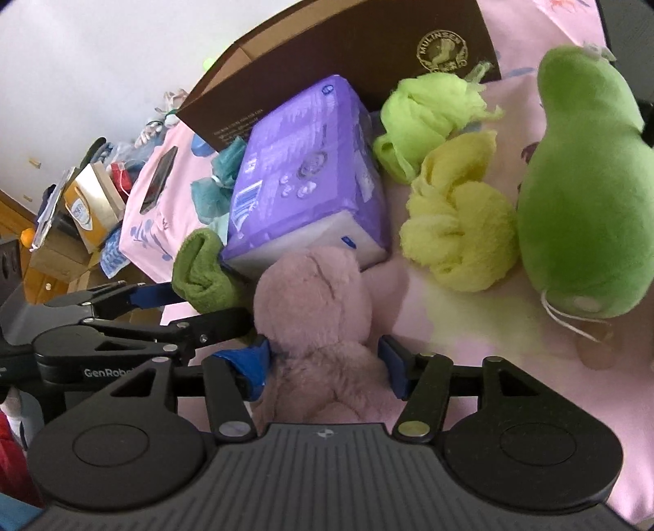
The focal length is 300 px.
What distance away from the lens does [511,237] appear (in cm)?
12.5

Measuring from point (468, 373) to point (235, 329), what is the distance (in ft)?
0.434

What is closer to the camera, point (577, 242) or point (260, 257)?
point (577, 242)

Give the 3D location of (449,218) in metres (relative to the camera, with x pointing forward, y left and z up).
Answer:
(0.142, -0.061, 0.024)

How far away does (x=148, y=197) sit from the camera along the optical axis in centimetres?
58.3

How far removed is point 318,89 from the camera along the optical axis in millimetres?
223

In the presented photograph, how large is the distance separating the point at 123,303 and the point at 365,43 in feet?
0.900

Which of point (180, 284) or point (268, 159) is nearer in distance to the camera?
point (180, 284)

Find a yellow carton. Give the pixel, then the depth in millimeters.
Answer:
[88,204], 618 millimeters

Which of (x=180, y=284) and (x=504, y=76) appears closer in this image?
(x=180, y=284)

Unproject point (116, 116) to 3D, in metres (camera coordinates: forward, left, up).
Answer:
(0.784, 0.743, 0.527)

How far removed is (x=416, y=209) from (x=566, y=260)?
0.282ft

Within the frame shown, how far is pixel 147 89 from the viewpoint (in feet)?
2.315

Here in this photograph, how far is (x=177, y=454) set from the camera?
4.4cm

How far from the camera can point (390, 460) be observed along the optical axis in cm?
4.7

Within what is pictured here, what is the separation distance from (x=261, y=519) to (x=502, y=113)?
0.263 m

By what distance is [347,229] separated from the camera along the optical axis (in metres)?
0.159

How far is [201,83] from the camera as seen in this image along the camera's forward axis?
316 mm
